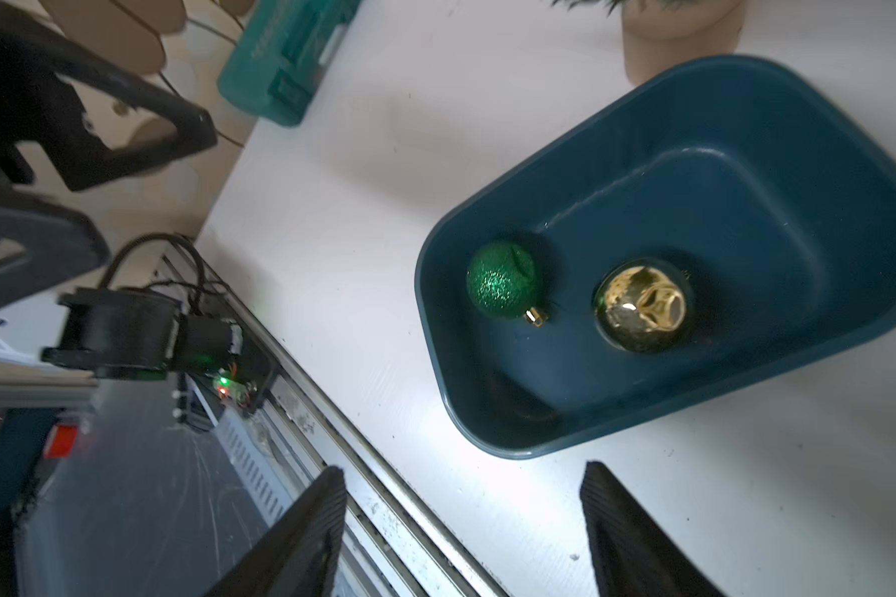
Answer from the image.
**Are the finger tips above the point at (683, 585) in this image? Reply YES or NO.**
YES

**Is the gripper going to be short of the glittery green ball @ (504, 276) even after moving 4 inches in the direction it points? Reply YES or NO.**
YES

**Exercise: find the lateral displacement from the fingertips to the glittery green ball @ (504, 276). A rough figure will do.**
Right 3 centimetres

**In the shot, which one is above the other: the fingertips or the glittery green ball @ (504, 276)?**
The glittery green ball @ (504, 276)

